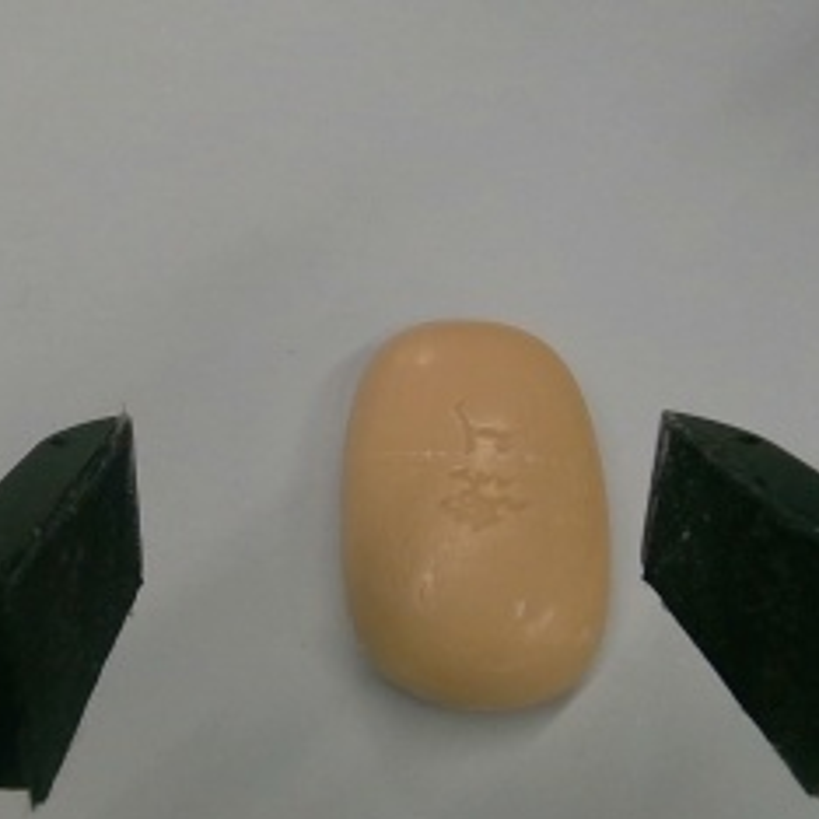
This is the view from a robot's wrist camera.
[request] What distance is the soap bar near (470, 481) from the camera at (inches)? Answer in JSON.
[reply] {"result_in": 6}
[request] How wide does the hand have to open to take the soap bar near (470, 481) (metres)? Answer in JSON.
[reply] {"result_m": 0.06}
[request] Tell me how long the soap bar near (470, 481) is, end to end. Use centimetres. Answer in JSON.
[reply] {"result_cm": 9}
